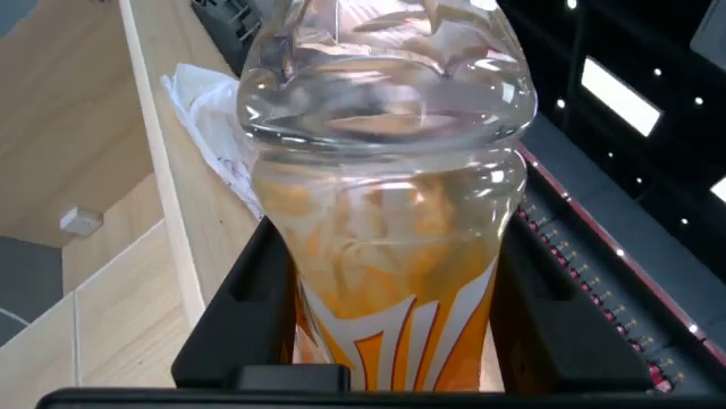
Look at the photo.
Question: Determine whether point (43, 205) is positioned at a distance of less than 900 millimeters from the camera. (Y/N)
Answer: N

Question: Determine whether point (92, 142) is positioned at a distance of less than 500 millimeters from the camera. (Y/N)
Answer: N

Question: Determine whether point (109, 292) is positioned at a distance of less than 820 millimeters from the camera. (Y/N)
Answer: Y

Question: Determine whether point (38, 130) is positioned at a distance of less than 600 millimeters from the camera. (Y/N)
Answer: N

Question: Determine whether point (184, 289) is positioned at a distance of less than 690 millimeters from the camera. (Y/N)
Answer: Y

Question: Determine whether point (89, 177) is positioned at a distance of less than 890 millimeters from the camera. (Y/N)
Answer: N

